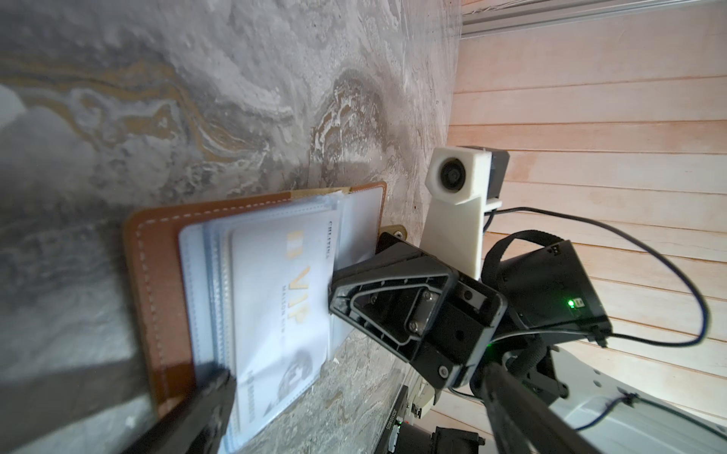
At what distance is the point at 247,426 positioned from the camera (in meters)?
0.109

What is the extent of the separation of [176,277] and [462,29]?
762mm

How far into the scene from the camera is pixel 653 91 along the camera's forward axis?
19.53 inches

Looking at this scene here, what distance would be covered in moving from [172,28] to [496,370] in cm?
14.0

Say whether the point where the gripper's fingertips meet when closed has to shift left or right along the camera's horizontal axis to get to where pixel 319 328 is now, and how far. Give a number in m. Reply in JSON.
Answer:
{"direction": "left", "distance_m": 0.019}

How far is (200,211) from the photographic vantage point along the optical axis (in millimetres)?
80

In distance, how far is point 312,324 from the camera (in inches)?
5.33

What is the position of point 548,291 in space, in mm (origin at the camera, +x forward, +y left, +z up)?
(195, -148, -41)

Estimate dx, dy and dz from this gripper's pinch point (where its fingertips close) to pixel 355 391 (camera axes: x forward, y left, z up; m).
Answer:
(0.159, 0.000, -0.096)

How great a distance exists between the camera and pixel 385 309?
0.170 meters

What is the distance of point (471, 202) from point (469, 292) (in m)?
0.055

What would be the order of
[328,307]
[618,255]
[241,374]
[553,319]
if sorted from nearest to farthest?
[241,374] < [328,307] < [553,319] < [618,255]

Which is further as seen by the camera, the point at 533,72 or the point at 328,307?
the point at 533,72

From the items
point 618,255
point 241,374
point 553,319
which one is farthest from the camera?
point 618,255

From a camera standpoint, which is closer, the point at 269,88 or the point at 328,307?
the point at 269,88

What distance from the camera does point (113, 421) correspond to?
0.072 meters

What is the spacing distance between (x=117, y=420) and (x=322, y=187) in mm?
118

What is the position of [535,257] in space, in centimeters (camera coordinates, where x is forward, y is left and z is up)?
(21.2, -15.0, -1.8)

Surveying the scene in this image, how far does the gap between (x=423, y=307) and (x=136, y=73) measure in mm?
162

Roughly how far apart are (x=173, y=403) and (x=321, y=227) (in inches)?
3.27

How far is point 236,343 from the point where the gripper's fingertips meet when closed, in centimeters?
4.5

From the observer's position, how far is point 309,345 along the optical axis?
0.137 metres

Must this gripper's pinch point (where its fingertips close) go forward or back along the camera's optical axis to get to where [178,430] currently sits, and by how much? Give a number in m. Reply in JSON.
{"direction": "back", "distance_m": 0.027}

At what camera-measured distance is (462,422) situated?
2.290 feet

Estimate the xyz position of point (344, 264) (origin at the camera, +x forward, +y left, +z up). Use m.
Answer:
(0.160, 0.007, -0.018)

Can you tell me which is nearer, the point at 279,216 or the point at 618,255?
the point at 279,216

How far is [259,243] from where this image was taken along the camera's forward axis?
0.096 m
